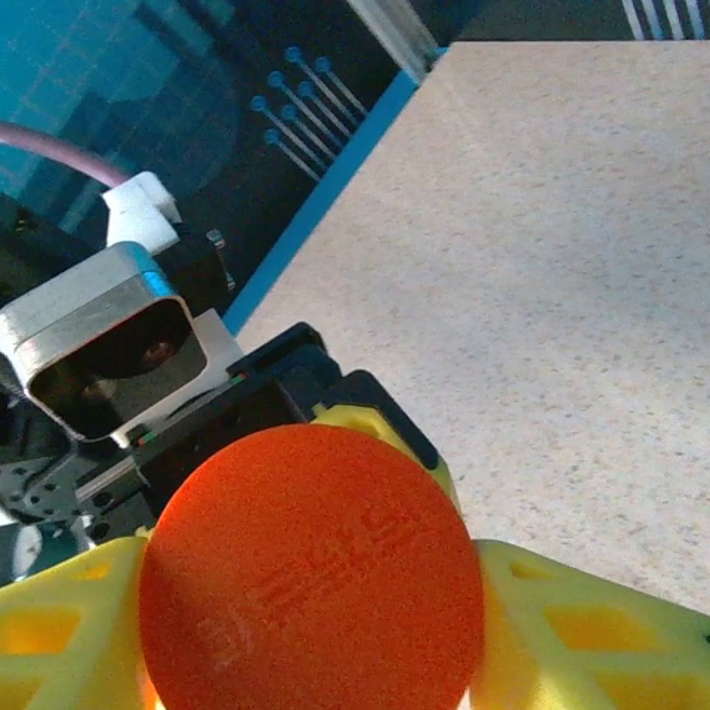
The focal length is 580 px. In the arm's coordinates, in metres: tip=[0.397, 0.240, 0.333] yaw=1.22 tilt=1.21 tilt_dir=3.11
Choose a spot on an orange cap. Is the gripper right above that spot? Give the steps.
Orange cap: pixel (309, 573)
Spot straight below the gripper: (312, 575)
Offset right in the picture ≈ 0.009 m
Offset up in the picture ≈ -0.003 m
Picture right, in the arm's axes = (cos(yaw), sin(yaw)) = (cos(1.22), sin(1.22)) = (0.344, 0.939)
Picture up, in the arm's axes = (-sin(yaw), cos(yaw)) = (-0.939, 0.344)
Move = offset right · picture right + offset up · picture up = 0.009 · (0.344, 0.939) + (-0.003) · (-0.939, 0.344) = (0.006, 0.007) m
New position = tip + move = (0.397, 0.240) + (0.006, 0.007) = (0.403, 0.247) m
Length of the move = √(0.006² + 0.007²) = 0.009 m
Lined up (within 0.02 m)? 0.009 < 0.02, so yes
